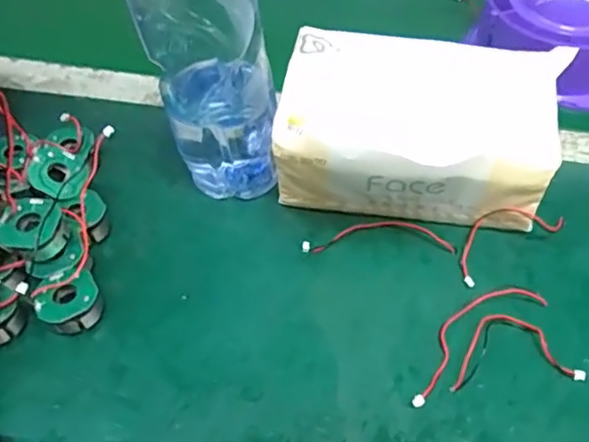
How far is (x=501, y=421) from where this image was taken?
10.69 inches

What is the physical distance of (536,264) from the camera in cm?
32.9

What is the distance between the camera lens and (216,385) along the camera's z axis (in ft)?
0.975

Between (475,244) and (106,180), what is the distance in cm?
24.2

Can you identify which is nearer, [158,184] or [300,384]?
[300,384]

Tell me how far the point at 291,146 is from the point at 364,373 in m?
0.129

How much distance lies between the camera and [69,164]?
355 millimetres

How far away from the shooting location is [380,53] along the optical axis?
33.7 centimetres

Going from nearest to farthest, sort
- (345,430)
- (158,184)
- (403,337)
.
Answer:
(345,430) < (403,337) < (158,184)

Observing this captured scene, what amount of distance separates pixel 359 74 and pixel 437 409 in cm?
19.1

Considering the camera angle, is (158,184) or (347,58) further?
(158,184)

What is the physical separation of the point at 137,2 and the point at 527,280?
261 millimetres

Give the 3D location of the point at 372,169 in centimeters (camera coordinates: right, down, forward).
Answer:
(4.4, -2.9, 31.3)

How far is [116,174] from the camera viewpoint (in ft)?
1.272

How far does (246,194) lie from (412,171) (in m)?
0.115

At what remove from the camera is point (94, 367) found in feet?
1.006

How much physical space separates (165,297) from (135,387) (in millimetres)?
54

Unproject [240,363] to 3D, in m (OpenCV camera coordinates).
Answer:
(-0.028, 0.076, 0.304)

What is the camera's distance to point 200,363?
30.6cm

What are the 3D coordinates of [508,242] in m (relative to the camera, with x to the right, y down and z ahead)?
(0.133, 0.013, 0.340)

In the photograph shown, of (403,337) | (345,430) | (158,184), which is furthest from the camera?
(158,184)

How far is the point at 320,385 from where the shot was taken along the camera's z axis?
0.291 m

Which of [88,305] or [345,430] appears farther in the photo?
[88,305]
